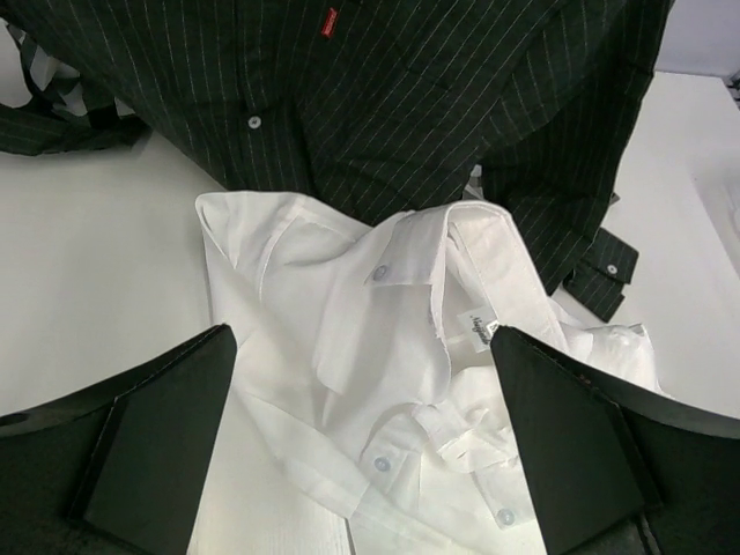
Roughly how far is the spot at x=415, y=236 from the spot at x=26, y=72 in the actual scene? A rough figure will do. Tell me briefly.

Around 38 cm, point to point.

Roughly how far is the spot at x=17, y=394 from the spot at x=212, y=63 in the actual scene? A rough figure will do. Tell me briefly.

Around 30 cm, point to point.

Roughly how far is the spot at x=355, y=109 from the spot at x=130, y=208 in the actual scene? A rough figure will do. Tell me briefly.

Around 25 cm, point to point.

